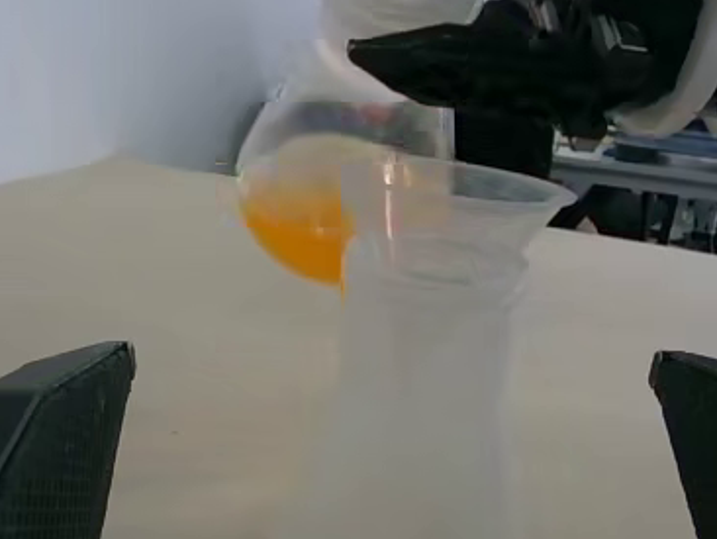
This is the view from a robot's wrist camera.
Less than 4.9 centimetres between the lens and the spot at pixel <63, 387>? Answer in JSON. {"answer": false}
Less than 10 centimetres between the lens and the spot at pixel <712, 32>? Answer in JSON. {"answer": false}
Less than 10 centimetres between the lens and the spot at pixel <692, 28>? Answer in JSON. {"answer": false}
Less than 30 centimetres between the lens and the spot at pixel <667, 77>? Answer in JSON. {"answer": true}
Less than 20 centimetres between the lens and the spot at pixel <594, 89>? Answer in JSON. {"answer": false}
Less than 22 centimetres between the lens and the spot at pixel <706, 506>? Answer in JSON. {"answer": true}
